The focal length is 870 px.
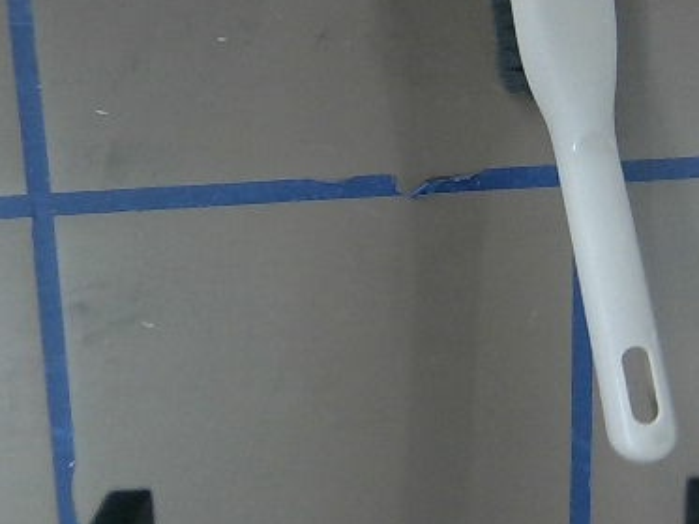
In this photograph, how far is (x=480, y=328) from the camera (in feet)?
1.307

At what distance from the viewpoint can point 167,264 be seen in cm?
38.0

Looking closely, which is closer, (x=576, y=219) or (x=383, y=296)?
(x=576, y=219)

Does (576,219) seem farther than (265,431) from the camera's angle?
No

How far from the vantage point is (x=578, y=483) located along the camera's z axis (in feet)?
1.381

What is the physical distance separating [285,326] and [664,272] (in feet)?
0.569

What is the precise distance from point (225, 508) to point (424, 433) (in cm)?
9.7

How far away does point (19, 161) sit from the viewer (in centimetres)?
36.4

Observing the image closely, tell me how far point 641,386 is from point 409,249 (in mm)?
116

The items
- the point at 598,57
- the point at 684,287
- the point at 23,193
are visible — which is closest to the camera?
the point at 598,57

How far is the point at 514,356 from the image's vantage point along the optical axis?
0.403m

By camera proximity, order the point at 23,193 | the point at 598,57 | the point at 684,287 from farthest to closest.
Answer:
the point at 684,287 → the point at 23,193 → the point at 598,57

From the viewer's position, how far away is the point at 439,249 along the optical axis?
0.388 m

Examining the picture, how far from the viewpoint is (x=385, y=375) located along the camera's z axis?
1.313 ft

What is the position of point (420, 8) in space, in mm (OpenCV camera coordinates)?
(30, -107, 361)

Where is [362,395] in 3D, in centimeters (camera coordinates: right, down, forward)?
(0.6, 6.1, 40.2)

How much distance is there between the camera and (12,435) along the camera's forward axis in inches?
15.48

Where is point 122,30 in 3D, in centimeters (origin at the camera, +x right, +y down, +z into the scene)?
(-9.4, -9.6, 35.4)

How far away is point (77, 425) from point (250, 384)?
0.079 meters

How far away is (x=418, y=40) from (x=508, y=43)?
3.9 cm

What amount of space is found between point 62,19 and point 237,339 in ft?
0.510

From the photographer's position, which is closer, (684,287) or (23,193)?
(23,193)

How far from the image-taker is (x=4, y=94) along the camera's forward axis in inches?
14.05
